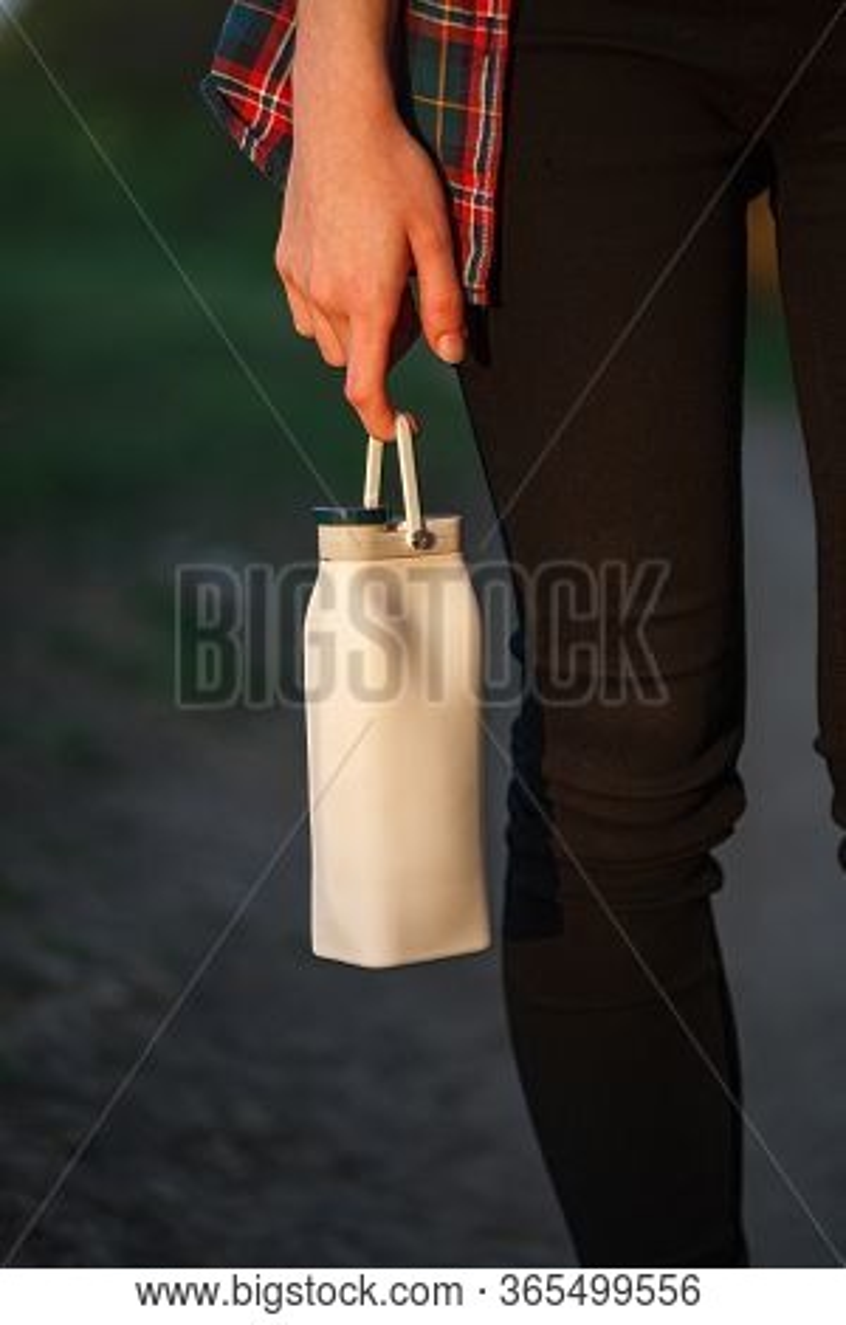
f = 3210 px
Q1. Depth reading at the white folding bottle, in centimeters? Reply in plain English.
A1. Its depth is about 142 centimetres.

Q2. Depth estimate for the point at (590, 830), please. Use centimeters. Reply in plain English.
A2. Depth: 141 centimetres.

Q3. depth of the bottle carrying loop
Use centimeters. Reply in plain English.
A3. 144 centimetres from the camera.

Q4. What is the depth value of the point at (726, 97), in centimeters? Reply in plain English.
A4. About 135 centimetres from the camera.

Q5. Please verify whether the lens is less than 100 centimetres from the point at (568, 410).
A5. no

Q6. How long would a straight line from the bottle carrying loop at (407, 480) to the white folding bottle at (396, 731) be, in centimeters? Reply in plain English.
A6. Straight line: 12 centimetres.

